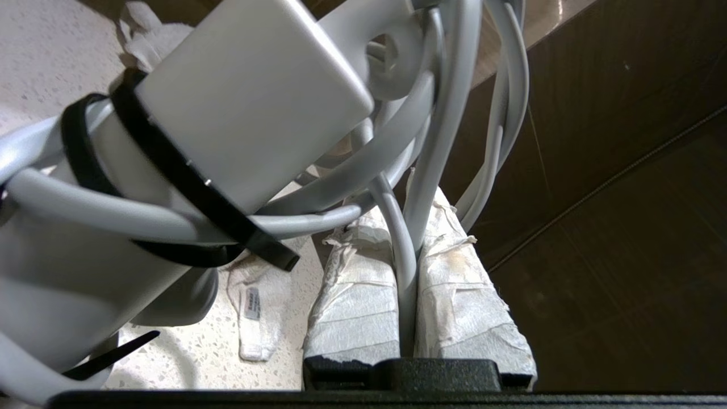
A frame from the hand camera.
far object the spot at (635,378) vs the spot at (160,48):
spot at (635,378)
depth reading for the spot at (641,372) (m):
0.92
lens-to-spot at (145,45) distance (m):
0.38
